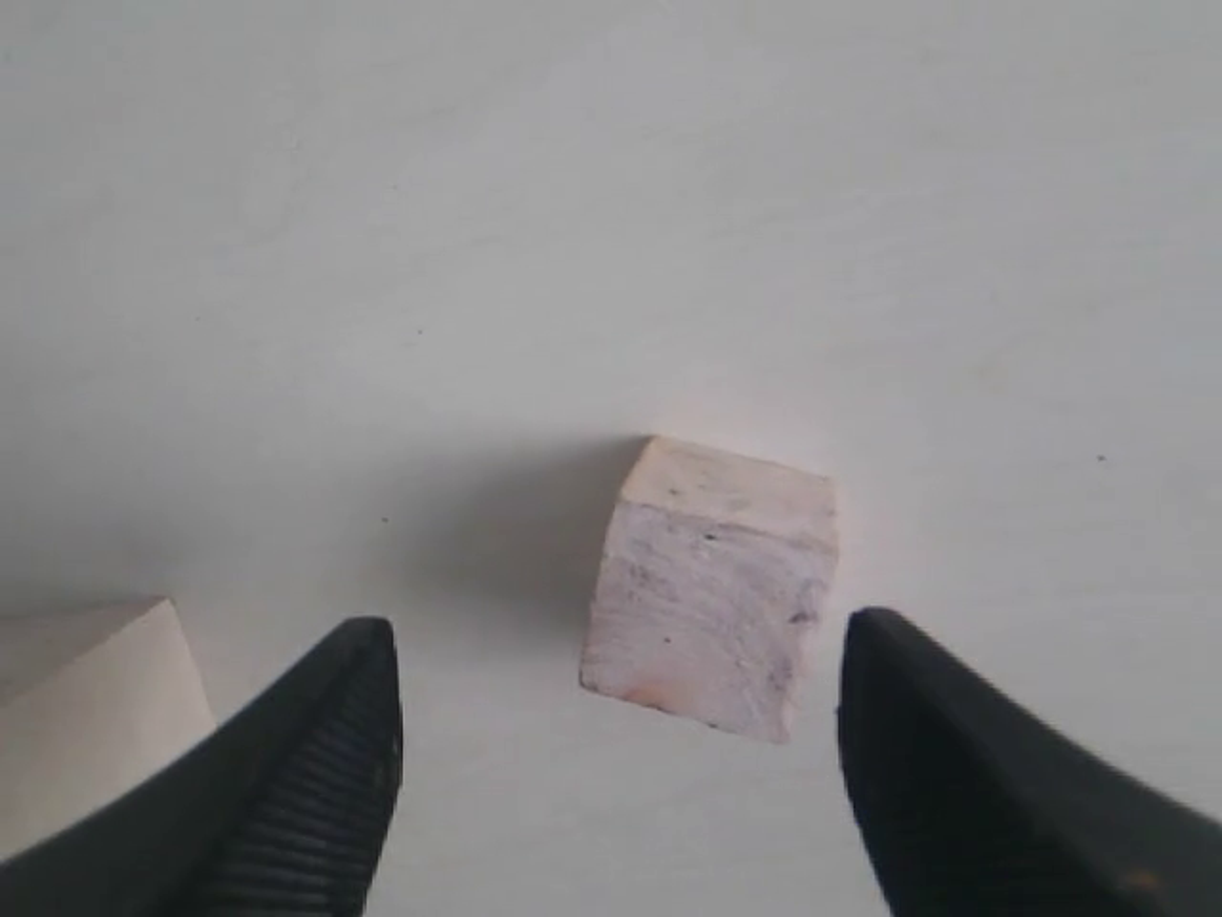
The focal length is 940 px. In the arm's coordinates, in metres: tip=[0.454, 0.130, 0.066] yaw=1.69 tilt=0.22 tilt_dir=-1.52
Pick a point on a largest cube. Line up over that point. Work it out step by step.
Largest cube: pixel (718, 554)
Where the gripper would land: (668, 543)
Error right in the image ≈ 0.008 m
Error up in the image ≈ -0.001 m
Image right, in the arm's axes = (cos(yaw), sin(yaw)) = (cos(1.69), sin(1.69)) = (-0.119, 0.993)
Image up, in the arm's axes = (-sin(yaw), cos(yaw)) = (-0.993, -0.119)
Move = error right * image right + error up * image up = 0.008 * (-0.119, 0.993) + (-0.001) * (-0.993, -0.119) = (0.000, 0.008) m
Target = tip + move = (0.454, 0.130) + (0.000, 0.008) = (0.454, 0.138) m
Length of the move = sqrt(0.000^2 + 0.008^2) = 0.008 m
Lined up before moving (within 0.02 m)? 0.008 < 0.02, so yes
